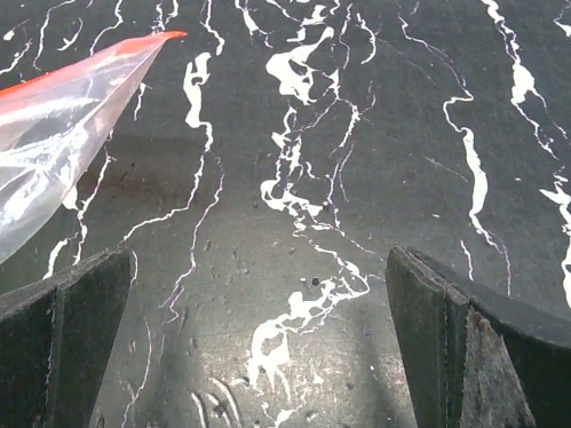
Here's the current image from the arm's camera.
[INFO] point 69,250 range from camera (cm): 20
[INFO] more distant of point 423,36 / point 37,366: point 423,36
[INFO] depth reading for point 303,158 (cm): 22
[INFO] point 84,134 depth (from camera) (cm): 16
